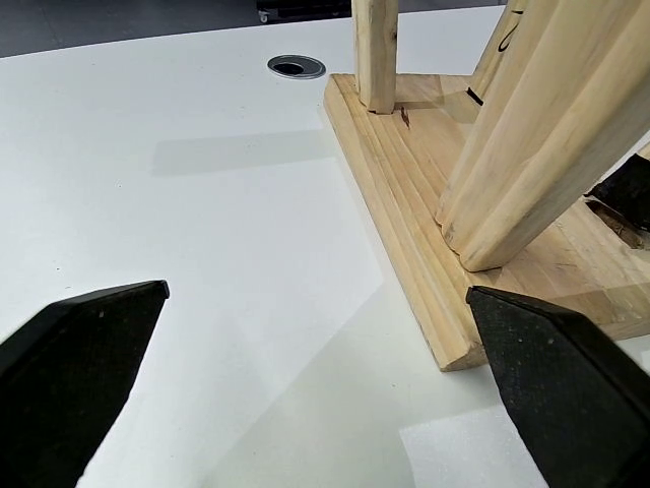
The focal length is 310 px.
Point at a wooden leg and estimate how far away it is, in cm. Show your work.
Location: (380, 60)
Opposite edges: (355, 56), (395, 56)
Size in the image = 395 - 355 = 40 px
Actual size ~ 2.4 cm
Depth = focal length * actual size / size in the image = 310 * 2.4 / 40 = 18.6 cm
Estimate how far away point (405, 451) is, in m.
0.113
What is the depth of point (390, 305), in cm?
15.1
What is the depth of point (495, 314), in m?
0.083
